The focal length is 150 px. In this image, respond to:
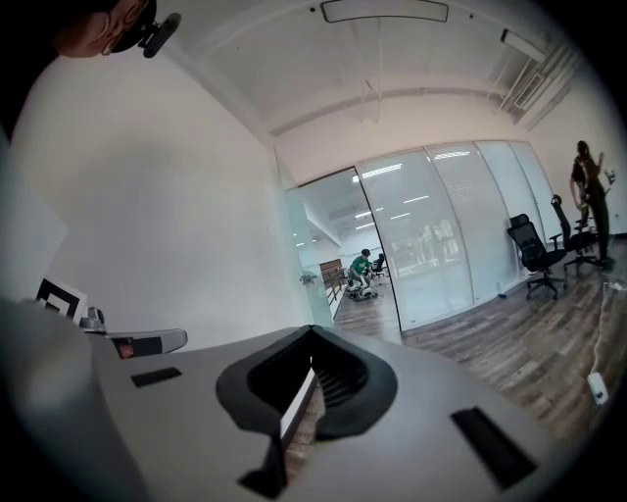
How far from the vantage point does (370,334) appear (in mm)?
1818

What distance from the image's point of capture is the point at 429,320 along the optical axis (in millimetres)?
1534

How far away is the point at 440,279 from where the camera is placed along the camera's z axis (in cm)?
152.0

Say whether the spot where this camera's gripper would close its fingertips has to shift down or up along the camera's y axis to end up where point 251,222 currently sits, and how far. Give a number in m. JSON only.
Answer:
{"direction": "up", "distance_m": 0.251}

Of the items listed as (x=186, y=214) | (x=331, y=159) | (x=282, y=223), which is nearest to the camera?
(x=186, y=214)

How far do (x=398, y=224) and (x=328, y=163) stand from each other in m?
1.266

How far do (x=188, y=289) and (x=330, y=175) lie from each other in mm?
2053

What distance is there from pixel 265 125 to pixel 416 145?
7.403 ft

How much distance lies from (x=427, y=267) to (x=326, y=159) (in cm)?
199.3

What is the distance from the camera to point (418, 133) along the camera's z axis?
154.5cm

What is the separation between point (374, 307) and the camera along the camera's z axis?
2808 millimetres

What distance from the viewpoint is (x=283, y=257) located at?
1271 mm

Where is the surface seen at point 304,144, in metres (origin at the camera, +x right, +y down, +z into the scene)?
(-0.156, -1.674, 2.028)

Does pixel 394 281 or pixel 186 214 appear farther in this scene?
pixel 394 281

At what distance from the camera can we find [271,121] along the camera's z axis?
1796 mm

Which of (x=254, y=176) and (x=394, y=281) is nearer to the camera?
(x=254, y=176)

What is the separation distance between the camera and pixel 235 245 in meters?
0.769

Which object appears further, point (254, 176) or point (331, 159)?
point (331, 159)

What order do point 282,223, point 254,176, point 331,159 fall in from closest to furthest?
point 254,176
point 282,223
point 331,159

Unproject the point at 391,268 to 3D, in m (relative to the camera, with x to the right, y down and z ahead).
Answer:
(0.960, 0.212, 1.711)

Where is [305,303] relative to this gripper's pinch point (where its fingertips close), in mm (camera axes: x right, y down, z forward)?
(-83, 471, 1325)

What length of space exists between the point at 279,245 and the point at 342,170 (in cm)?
141.3

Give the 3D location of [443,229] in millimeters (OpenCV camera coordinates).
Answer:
(1635, -269, 1514)

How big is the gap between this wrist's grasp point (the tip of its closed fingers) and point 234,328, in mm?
694

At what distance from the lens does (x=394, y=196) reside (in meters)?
1.696

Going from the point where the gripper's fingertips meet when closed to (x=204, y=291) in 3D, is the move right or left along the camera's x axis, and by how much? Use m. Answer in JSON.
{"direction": "left", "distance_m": 0.450}

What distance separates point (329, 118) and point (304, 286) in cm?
258.6
